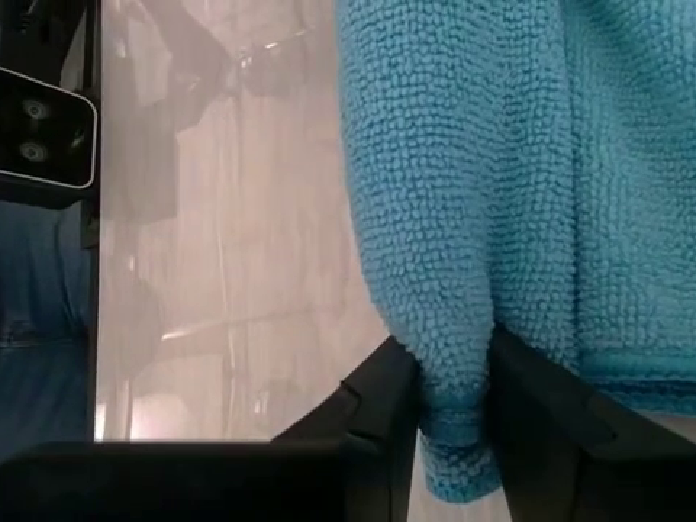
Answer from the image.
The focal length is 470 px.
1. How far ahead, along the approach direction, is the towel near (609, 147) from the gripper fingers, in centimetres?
0.7cm.
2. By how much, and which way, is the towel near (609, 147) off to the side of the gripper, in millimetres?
33mm to the right.
